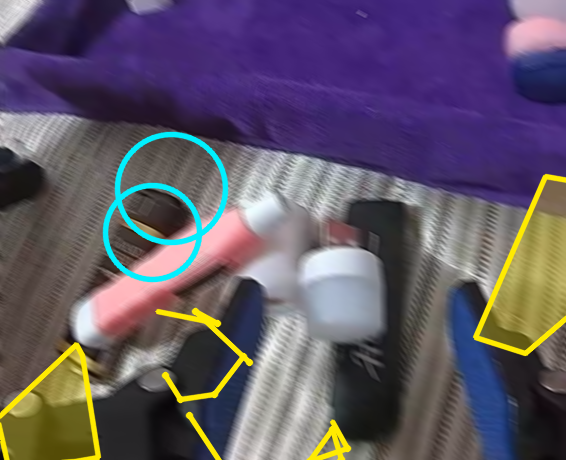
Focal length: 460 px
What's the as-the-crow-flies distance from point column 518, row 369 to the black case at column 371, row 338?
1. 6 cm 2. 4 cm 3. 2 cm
1

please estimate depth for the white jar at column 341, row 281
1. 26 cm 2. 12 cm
2

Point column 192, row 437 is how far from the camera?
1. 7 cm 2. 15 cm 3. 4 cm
1

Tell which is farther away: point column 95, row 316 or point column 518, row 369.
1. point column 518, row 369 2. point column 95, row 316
2

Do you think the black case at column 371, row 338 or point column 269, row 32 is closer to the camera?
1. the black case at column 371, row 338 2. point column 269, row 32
1

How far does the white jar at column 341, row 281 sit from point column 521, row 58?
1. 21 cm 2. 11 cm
2

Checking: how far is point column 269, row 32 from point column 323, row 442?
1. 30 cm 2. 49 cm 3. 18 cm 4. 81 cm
3

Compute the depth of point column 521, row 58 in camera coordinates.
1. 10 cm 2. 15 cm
2

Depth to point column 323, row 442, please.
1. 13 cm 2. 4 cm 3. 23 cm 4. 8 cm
1

